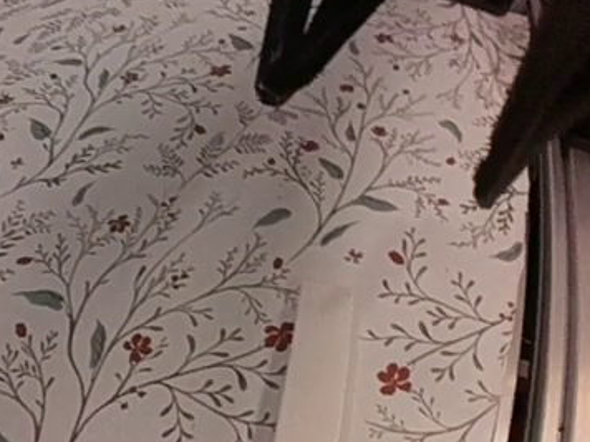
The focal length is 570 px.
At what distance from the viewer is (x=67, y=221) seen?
1.084ft

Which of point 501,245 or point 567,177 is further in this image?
point 567,177

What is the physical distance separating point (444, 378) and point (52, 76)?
38.1 cm

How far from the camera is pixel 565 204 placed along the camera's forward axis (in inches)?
14.85

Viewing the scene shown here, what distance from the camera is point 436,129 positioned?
1.372 ft

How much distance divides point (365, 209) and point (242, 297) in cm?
10.1

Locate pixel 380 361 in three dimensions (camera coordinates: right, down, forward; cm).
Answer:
(4.5, 7.2, 28.4)

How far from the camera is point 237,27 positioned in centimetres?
50.5

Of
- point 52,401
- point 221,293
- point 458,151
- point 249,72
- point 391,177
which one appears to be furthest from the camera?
point 249,72

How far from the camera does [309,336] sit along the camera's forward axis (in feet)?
0.910

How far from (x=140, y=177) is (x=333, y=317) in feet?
0.539

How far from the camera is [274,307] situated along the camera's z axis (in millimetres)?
303

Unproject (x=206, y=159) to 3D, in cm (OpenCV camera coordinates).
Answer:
(-6.0, -4.2, 37.8)

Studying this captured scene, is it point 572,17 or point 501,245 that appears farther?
point 501,245

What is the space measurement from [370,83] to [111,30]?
0.247 m

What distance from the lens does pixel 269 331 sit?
0.292 metres

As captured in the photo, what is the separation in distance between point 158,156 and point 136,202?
1.77 inches

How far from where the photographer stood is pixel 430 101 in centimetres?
44.4

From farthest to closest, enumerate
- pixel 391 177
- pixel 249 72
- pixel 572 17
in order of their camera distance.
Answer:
1. pixel 249 72
2. pixel 391 177
3. pixel 572 17

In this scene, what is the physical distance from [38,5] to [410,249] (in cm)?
46.1

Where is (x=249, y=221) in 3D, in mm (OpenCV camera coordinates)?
(-28, 0, 342)

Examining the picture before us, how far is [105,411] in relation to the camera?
25.2 centimetres

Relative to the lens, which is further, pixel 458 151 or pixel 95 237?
pixel 458 151
